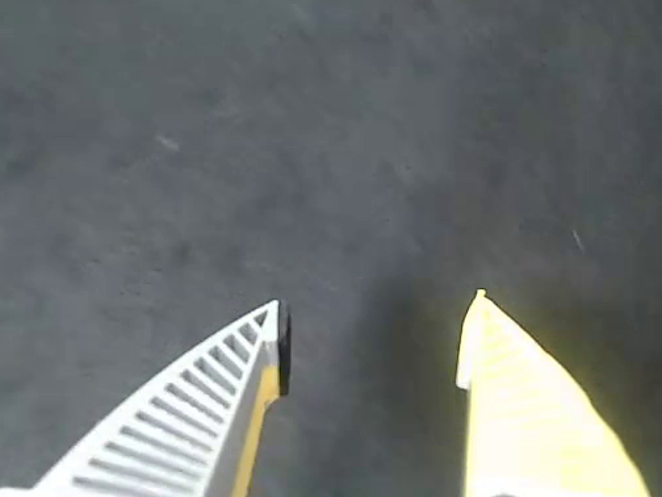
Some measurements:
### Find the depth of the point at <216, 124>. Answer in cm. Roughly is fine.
17 cm

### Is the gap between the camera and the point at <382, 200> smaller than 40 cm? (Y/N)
Y

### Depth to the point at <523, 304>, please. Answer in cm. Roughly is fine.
16 cm

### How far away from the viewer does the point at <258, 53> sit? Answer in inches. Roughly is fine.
7 in

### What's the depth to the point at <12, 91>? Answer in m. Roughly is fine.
0.17 m

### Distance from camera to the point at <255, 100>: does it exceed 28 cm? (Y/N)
N

